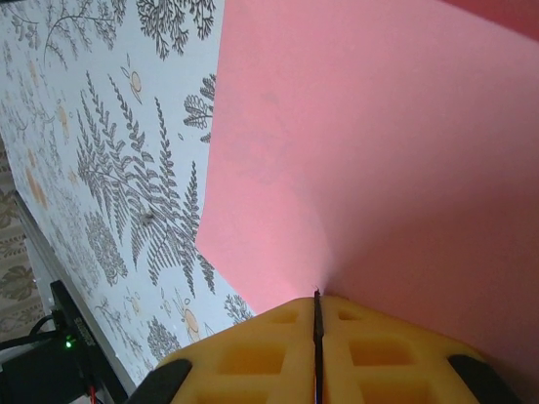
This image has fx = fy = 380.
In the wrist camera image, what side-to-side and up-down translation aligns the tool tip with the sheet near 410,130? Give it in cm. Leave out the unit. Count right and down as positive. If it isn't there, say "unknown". 1.5, -5.1
